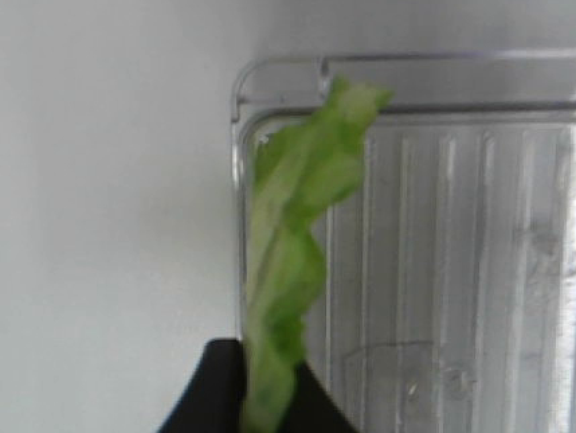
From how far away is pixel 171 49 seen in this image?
0.622 ft

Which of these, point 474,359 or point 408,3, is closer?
point 408,3

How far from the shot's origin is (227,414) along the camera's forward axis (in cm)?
9.0

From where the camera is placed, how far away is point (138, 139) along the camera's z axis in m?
0.194

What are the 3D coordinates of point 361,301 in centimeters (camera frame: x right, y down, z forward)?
(2.3, 2.7, 20.9)

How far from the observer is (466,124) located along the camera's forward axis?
20.0 cm

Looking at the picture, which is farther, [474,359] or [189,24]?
[474,359]

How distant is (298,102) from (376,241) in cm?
4.9

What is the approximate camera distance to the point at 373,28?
193 millimetres

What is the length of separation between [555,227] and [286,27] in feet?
0.331

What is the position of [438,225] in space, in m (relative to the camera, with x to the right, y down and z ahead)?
(0.046, 0.003, 0.205)

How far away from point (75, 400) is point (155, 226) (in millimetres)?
62

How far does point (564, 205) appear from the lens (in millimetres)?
206

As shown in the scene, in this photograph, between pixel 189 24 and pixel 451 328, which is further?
pixel 451 328

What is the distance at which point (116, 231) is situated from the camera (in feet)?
0.653

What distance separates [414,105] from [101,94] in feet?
0.301

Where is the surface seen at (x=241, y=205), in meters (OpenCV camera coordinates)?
(-0.014, -0.003, 0.200)

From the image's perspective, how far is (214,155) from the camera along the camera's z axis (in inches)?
7.74

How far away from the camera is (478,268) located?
0.209 metres

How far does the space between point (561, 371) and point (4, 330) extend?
17.5 cm
